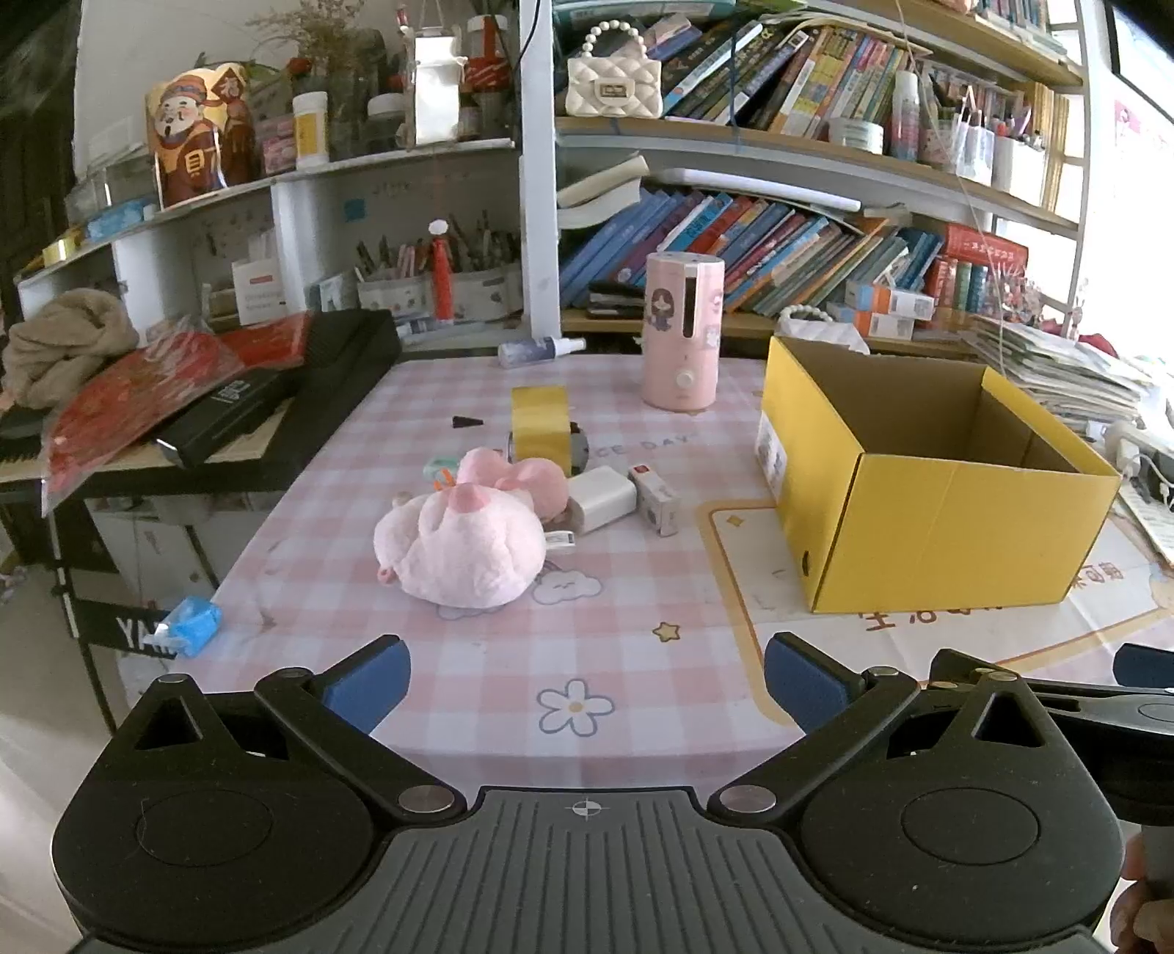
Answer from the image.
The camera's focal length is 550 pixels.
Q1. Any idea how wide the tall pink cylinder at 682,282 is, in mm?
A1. 79 millimeters

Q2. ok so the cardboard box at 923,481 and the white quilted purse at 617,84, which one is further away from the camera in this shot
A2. The white quilted purse

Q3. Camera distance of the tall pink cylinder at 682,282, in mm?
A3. 499 millimeters

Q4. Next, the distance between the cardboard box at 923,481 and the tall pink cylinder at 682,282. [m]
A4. 0.324 meters

